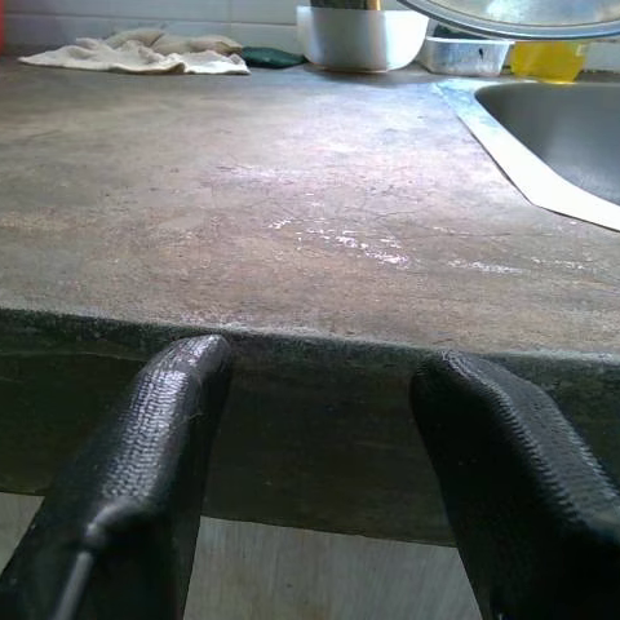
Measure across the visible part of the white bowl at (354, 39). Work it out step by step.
Physical size ~ 12.2 cm
Opposite edges: (300, 38), (421, 42)
Apparent size = sqrt((421 - 300)**2 + (42 - 38)**2) = 121 px
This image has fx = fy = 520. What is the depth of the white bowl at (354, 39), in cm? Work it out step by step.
Distance = focal length * physical size / apparent size = 520 * 12.2 / 121 = 52.4 cm
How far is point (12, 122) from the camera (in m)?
0.315
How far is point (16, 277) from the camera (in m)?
0.150
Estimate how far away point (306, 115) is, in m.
0.359
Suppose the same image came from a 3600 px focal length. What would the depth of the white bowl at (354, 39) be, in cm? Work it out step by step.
Distance = focal length * physical size / apparent size = 3600 * 12.2 / 121 = 363.0 cm
